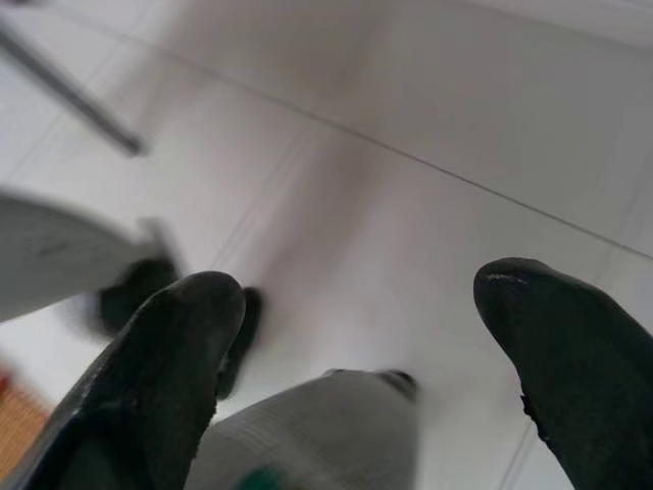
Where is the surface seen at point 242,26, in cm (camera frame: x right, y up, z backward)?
(-19.6, 49.5, -95.4)

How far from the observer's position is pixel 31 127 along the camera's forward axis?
3.104ft

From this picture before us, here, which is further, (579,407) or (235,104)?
(235,104)

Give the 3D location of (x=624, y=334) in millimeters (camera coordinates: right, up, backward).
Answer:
(47, -15, -65)

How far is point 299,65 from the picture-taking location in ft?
2.920

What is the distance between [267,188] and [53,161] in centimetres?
49.1

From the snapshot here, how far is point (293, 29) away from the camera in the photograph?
92.8 centimetres

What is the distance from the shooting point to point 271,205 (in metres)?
0.784

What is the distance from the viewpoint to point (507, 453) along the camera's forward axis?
57.4cm

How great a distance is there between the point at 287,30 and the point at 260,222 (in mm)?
469

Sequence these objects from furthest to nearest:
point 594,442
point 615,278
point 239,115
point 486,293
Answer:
point 239,115
point 615,278
point 486,293
point 594,442

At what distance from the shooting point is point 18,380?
0.766 m

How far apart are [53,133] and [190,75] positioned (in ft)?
1.104

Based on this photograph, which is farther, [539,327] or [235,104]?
[235,104]

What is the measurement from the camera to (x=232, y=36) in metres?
0.945

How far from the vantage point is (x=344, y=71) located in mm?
873

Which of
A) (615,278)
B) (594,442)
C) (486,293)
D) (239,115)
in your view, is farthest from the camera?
(239,115)

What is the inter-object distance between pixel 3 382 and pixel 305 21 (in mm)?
955

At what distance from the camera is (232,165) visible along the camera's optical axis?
828mm

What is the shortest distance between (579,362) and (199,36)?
1074mm

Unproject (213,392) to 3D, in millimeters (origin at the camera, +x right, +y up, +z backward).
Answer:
(-24, -32, -86)

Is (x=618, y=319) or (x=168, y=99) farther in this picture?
(x=168, y=99)

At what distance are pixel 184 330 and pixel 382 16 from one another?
3.242 ft
